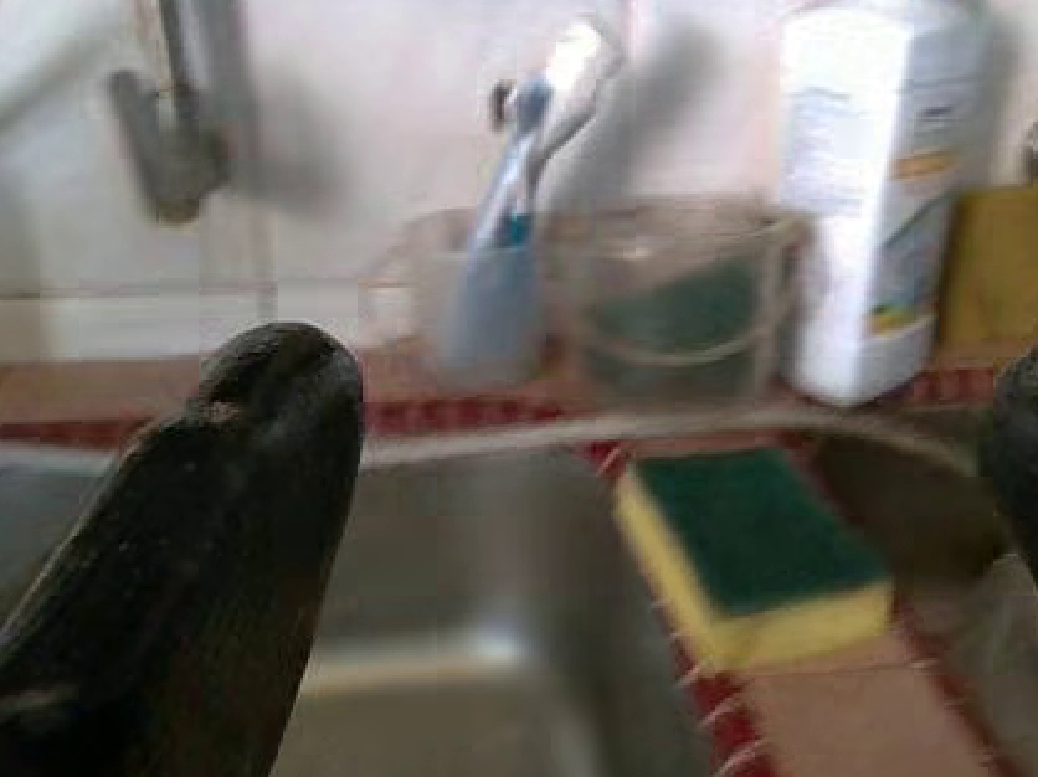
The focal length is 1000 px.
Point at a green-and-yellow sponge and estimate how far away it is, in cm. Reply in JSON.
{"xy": [763, 579], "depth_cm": 34.7}
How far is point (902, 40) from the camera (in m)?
0.433
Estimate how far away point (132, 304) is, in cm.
51.5
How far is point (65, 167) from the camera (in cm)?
48.2
